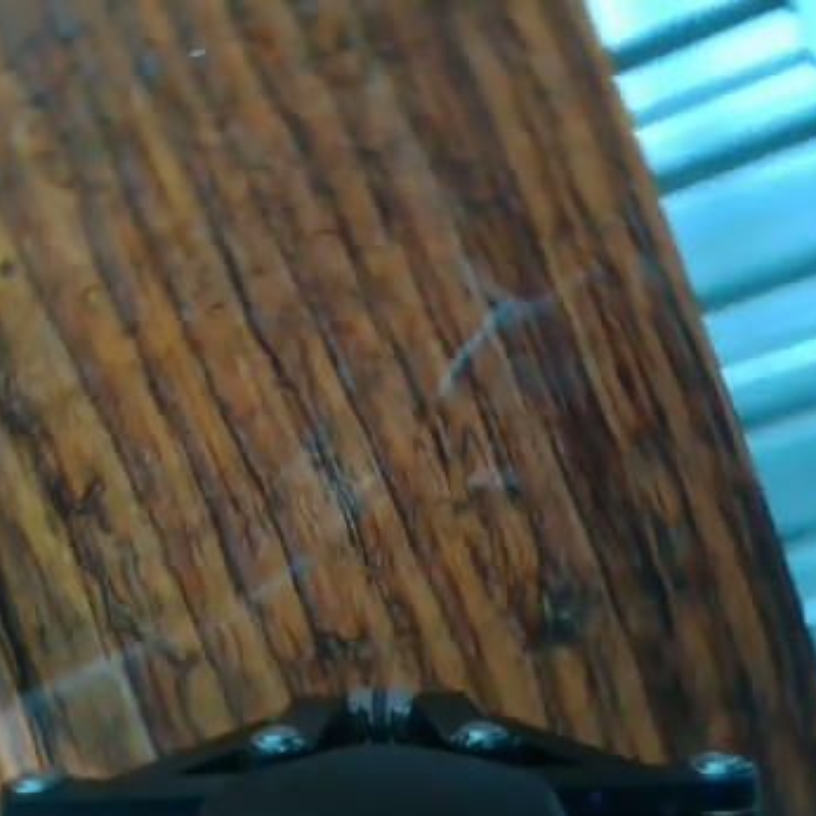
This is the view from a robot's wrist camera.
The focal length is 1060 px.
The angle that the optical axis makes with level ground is 76°.
